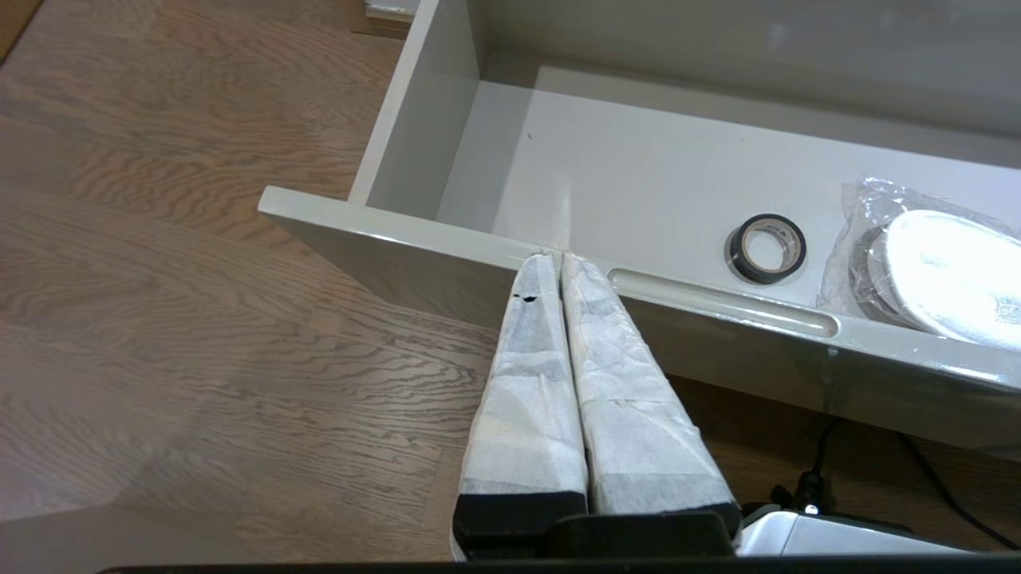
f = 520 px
Query: Tell me if the small black tape roll at (770,224) would slide into a 100 mm opening without touching the sides.
Result: yes
